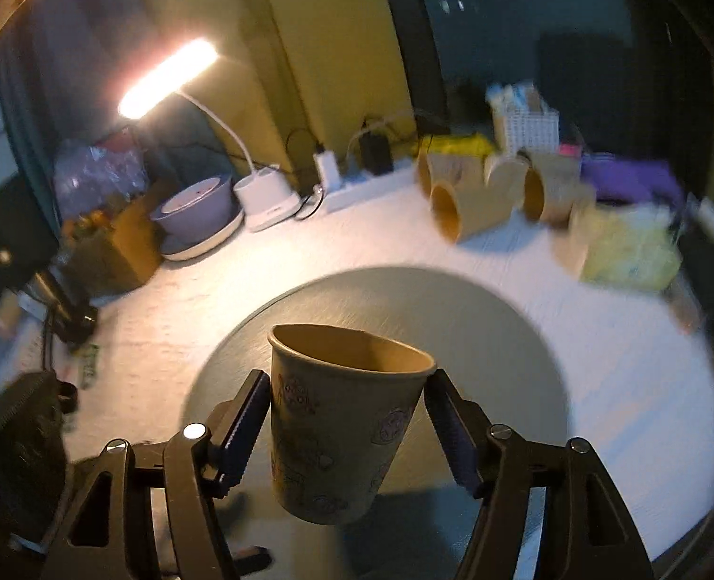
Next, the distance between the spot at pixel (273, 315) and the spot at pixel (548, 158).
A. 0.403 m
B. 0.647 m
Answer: A
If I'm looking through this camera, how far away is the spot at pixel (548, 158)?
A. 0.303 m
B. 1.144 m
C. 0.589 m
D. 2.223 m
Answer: A
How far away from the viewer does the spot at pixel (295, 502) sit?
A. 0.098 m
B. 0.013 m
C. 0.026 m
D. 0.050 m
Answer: A
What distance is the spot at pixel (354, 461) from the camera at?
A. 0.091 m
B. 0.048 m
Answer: A
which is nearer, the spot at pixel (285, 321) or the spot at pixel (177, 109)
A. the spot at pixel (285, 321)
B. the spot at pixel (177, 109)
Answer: A
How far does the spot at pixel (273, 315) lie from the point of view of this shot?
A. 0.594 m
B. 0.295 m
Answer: B
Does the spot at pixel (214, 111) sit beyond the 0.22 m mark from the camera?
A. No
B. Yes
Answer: B
